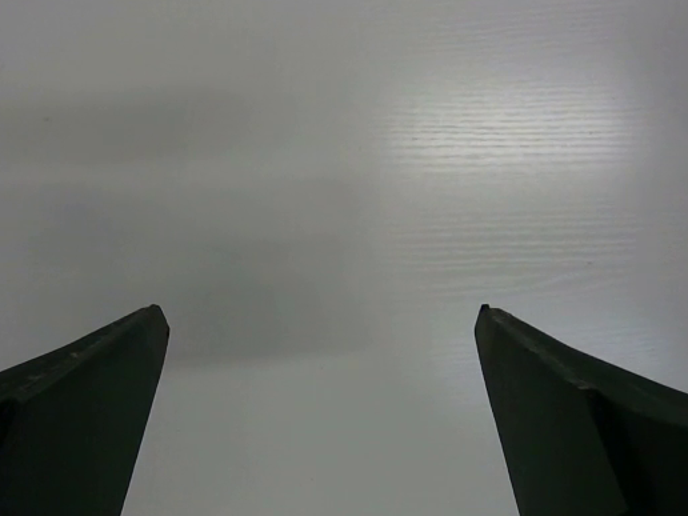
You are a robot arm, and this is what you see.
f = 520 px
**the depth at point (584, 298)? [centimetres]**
Approx. 28.9 cm.

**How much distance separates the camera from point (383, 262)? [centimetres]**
Approx. 28.1 cm.

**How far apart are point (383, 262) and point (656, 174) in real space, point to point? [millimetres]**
Approx. 152 mm.

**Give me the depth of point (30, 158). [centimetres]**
Approx. 26.3 cm.

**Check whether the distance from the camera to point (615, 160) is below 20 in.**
Yes.

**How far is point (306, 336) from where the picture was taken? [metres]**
Approx. 0.288 m.

